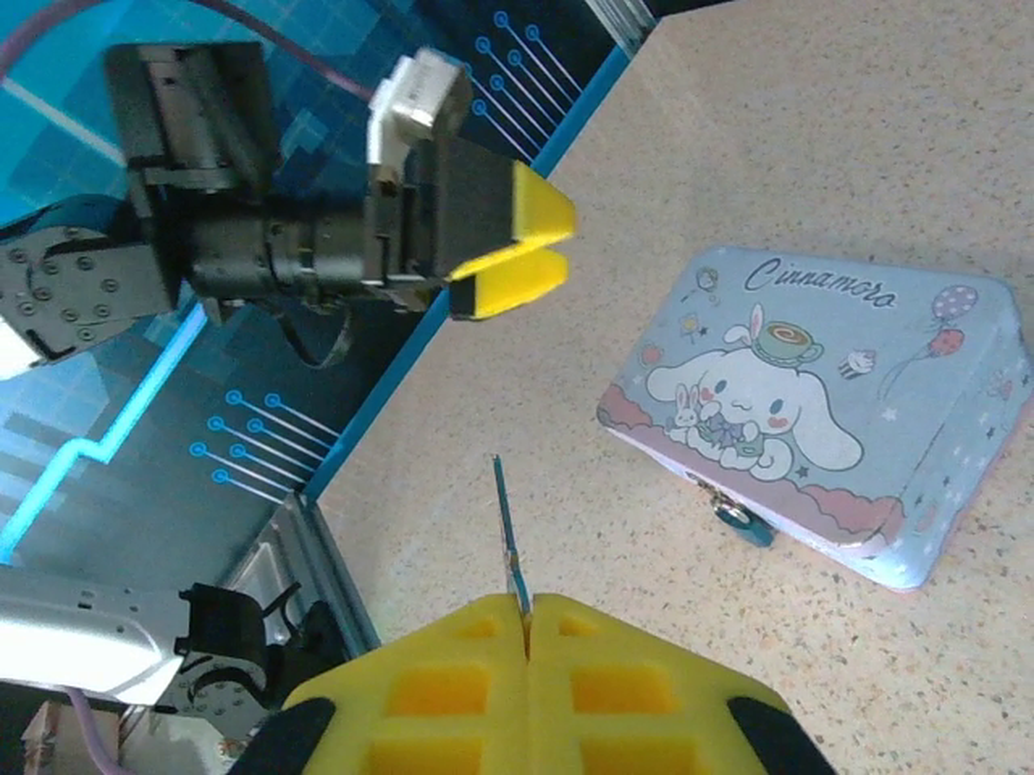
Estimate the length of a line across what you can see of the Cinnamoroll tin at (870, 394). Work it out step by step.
True span ≈ 18.2 cm
Edge pixels: (674, 287), (991, 461)
Span in the image = √((991 - 674)² + (461 - 287)²) = 362 px
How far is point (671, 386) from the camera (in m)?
0.35
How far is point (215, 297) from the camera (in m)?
0.32
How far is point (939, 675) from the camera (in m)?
0.27
